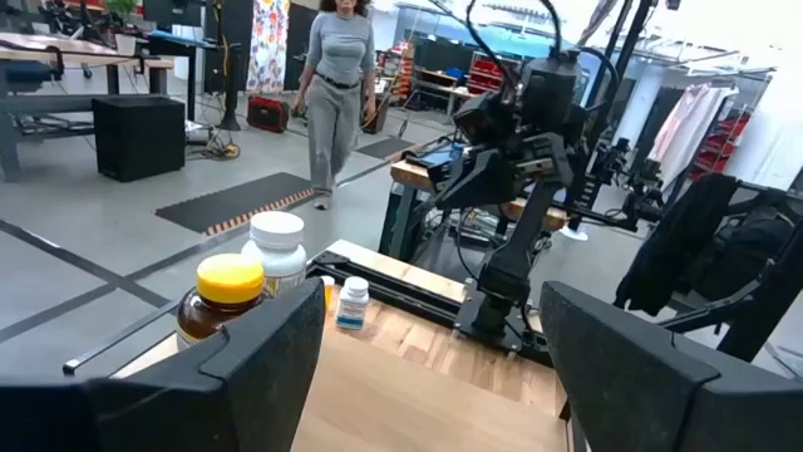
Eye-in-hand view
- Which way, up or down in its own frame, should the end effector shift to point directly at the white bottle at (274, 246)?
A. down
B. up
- A.
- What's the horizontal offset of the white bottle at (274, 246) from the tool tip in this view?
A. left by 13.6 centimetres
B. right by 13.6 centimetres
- A.
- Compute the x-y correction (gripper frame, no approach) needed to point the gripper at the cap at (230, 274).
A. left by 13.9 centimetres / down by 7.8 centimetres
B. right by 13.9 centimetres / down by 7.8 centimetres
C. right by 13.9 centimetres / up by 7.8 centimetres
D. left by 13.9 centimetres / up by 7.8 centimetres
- A.
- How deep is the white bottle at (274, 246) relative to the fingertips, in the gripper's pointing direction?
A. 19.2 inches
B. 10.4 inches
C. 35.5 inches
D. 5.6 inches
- B.
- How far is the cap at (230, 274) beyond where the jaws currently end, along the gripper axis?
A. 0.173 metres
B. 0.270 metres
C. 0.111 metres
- A.
